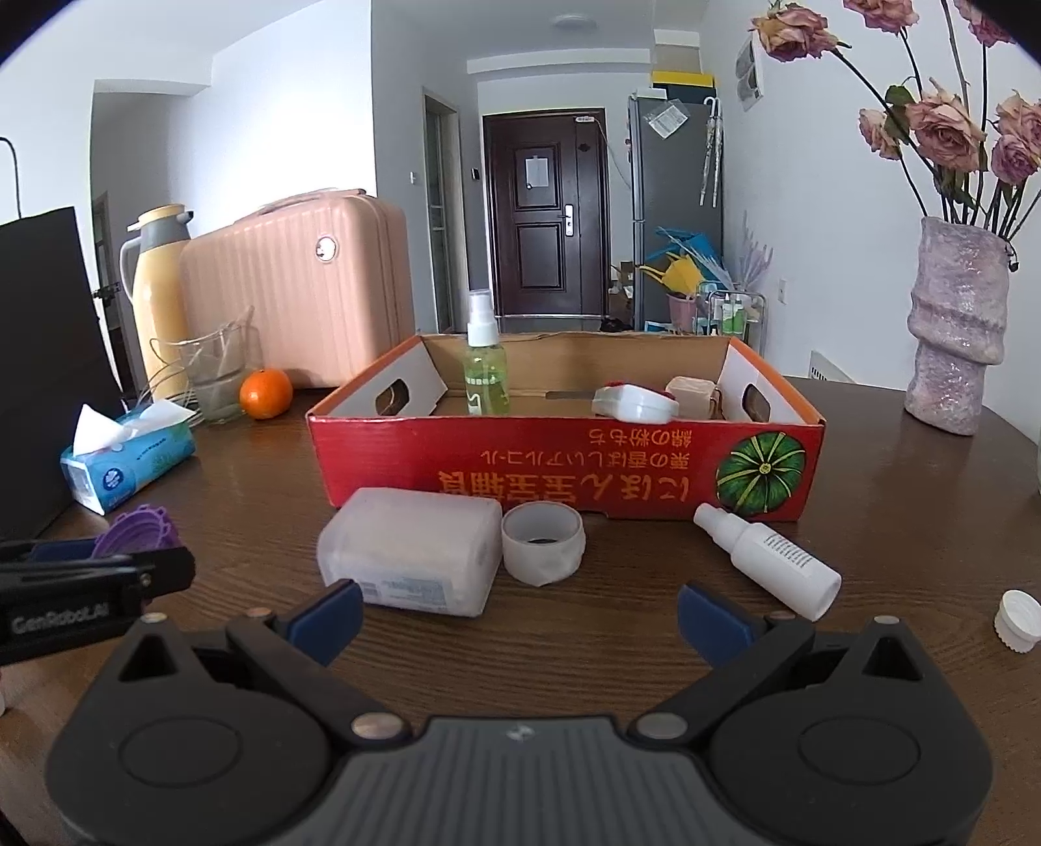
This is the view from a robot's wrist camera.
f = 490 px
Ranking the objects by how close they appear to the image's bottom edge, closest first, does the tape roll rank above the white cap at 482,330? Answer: yes
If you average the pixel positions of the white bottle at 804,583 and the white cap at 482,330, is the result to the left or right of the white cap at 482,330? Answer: right
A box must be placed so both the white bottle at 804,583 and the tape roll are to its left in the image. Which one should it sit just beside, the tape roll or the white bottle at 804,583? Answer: the white bottle
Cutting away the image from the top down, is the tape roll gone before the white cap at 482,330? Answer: no
